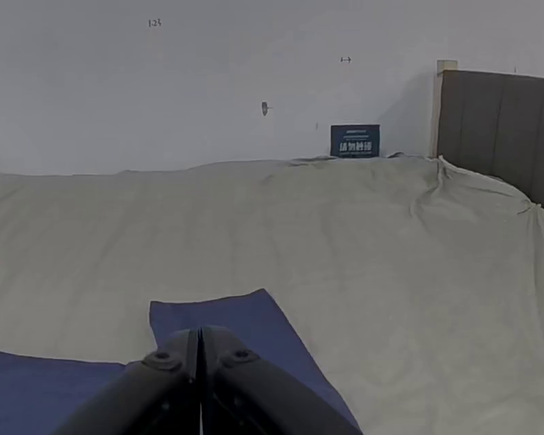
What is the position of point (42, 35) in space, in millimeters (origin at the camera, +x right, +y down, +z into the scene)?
(-716, -568, 988)

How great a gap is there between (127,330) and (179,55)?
90.8cm

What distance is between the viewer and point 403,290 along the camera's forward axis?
55.6cm

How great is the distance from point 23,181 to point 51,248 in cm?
52.7

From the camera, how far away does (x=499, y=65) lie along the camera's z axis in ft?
4.15

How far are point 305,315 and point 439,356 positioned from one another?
7.01 inches

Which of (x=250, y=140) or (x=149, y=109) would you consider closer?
(x=149, y=109)

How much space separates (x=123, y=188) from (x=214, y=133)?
1.197 ft

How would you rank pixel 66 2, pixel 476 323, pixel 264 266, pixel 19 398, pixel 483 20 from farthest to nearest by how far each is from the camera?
pixel 483 20 → pixel 66 2 → pixel 264 266 → pixel 476 323 → pixel 19 398

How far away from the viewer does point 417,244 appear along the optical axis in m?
0.68

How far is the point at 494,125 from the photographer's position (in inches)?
35.75

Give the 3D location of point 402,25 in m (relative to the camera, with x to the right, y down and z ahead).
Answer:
(0.459, -0.621, 1.160)

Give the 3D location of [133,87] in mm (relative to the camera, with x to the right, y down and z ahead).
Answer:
(-425, -401, 1104)

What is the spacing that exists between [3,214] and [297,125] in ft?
2.96

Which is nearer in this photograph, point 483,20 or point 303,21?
point 303,21

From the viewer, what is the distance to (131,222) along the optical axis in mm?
756

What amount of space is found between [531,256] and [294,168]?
0.69 m

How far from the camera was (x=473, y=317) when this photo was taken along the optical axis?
48.7 centimetres

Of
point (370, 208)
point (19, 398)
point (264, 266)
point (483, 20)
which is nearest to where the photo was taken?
point (19, 398)

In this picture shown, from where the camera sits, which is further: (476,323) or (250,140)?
(250,140)

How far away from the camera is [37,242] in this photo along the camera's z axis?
2.099 feet

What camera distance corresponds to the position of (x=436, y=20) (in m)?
1.17

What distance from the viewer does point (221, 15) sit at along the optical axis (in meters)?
1.07
